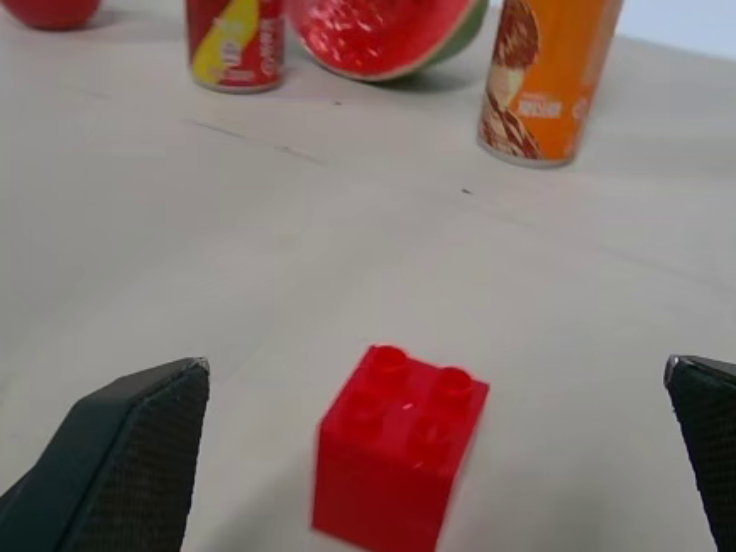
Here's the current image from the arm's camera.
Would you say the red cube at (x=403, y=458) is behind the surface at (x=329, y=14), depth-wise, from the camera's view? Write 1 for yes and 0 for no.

0

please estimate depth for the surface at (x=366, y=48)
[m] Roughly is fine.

0.41 meters

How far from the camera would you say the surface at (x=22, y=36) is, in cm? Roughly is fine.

43 centimeters

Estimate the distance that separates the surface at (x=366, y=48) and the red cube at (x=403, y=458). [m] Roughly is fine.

0.32 meters

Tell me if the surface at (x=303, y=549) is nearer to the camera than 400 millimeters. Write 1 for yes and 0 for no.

1

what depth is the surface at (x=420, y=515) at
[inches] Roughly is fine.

6 inches

